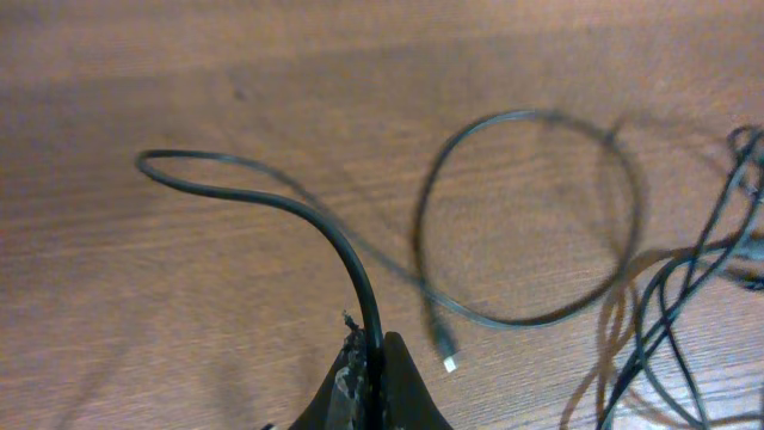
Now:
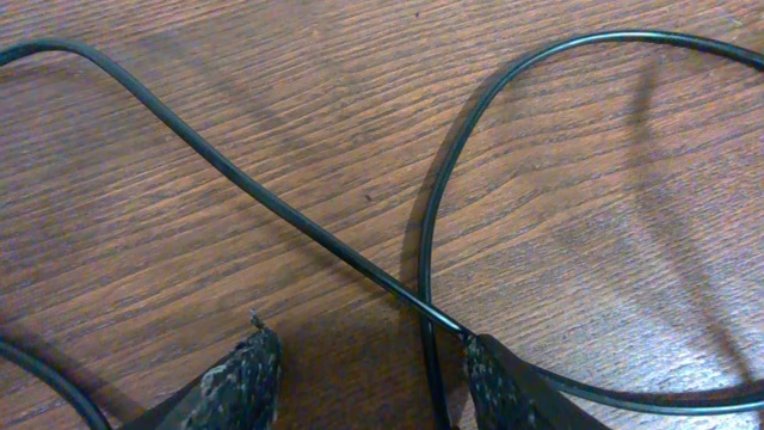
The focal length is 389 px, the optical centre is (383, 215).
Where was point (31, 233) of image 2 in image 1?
[334, 140]
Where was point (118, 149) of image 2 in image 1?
[374, 111]
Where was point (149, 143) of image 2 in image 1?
[389, 111]
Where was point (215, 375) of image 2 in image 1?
on the gripper
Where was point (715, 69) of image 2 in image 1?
[654, 141]
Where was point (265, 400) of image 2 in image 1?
on the gripper
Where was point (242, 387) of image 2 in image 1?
on the gripper
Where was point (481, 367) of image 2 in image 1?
on the gripper
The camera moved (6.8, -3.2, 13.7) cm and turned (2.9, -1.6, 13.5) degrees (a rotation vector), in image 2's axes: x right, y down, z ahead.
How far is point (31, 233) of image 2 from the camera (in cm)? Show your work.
Same point in image 1: (334, 140)
Lens distortion: small
Corrected for the turn = (334, 140) rotated by (-2.9, 1.6, -13.5) degrees = (332, 172)
Disparity in x = 332 − 31 = 301 px
Pixels from centre = 332 − 383 = -51 px
Depth = (focal length × move right − pixels from centre × move ahead) ÷ disparity = (389 × 6.8 − (-51) × 13.7) ÷ 301 = (2645.2 − (-698.7)) ÷ 301 = 3343.9 ÷ 301 = 11.1 cm
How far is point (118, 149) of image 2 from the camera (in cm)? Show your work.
Same point in image 1: (374, 111)
Lens distortion: small
Corrected for the turn = (374, 111) rotated by (-2.9, 1.6, -13.5) degrees = (363, 135)
Disparity in x = 363 − 118 = 245 px
Pixels from centre = 363 − 383 = -20 px
Depth = (focal length × move right − pixels from centre × move ahead) ÷ disparity = (389 × 6.8 − (-20) × 13.7) ÷ 245 = (2645.2 − (-274)) ÷ 245 = 2919.2 ÷ 245 = 11.9 cm
